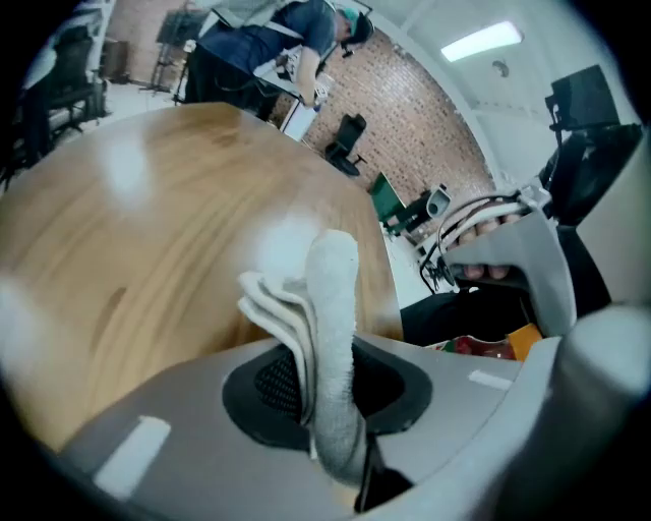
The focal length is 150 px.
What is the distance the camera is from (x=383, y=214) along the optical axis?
2.38 meters

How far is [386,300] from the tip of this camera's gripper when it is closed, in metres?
0.17

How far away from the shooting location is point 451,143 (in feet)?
6.43

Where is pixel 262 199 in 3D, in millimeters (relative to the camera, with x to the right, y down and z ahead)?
(-83, -77, 191)

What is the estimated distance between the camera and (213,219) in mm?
135

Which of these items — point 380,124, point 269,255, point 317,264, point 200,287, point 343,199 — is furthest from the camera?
point 380,124

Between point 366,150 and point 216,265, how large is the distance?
2967 millimetres

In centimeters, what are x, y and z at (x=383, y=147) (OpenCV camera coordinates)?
(101.6, -190.1, 221.9)

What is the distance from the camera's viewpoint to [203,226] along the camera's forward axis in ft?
0.41

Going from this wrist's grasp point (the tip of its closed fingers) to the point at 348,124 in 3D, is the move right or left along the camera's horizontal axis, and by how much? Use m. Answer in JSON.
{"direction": "right", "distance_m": 0.328}

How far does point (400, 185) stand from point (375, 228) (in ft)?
9.77

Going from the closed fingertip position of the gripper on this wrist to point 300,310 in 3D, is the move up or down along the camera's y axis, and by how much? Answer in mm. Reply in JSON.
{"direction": "up", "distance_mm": 24}

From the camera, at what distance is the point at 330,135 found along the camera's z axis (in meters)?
2.15

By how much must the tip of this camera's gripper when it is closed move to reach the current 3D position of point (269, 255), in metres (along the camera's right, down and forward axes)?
(-0.066, -0.055, 0.045)

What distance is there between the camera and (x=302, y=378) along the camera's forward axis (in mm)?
80

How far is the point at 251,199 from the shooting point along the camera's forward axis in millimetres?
179

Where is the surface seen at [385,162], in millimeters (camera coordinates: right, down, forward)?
(1077, -1708, 2401)

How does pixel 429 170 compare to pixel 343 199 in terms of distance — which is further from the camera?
pixel 429 170

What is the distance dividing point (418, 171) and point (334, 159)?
1.74m

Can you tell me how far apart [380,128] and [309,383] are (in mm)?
3071

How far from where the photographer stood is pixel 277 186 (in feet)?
0.73

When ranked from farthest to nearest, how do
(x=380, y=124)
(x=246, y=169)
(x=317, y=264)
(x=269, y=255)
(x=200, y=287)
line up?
(x=380, y=124) → (x=246, y=169) → (x=269, y=255) → (x=200, y=287) → (x=317, y=264)

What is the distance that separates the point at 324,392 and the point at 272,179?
270 millimetres

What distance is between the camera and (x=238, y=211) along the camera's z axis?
0.520 ft

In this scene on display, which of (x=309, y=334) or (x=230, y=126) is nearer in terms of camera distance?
(x=309, y=334)

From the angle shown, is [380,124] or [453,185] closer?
[380,124]

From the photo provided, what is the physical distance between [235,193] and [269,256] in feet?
0.31
